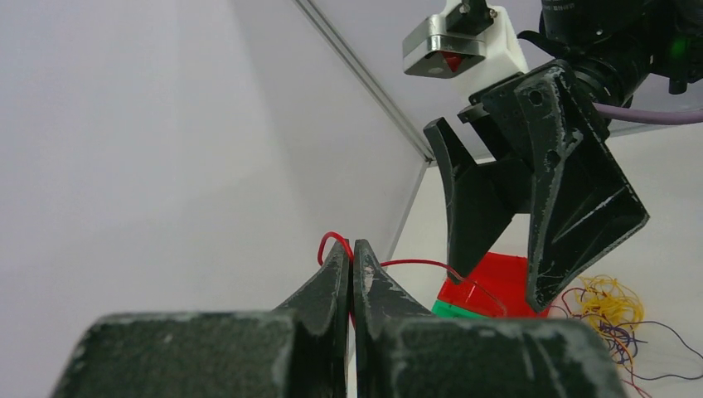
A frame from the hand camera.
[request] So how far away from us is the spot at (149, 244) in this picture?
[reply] 60.0 centimetres
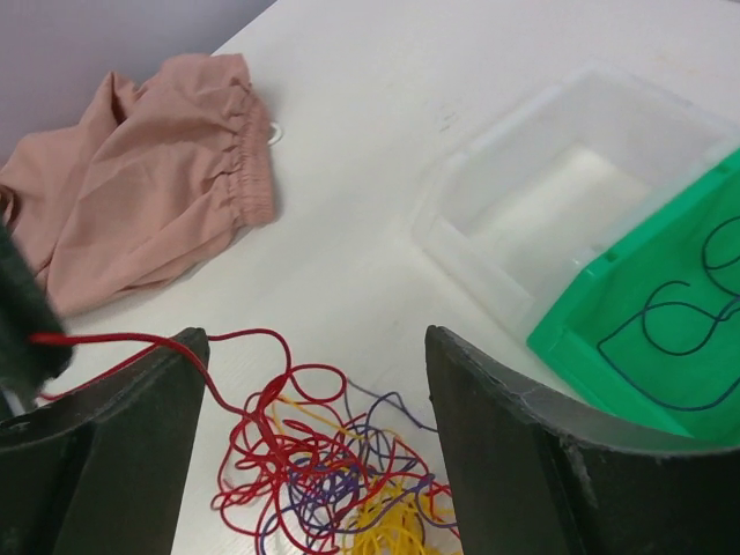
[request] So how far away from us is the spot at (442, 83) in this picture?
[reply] 51.5 centimetres
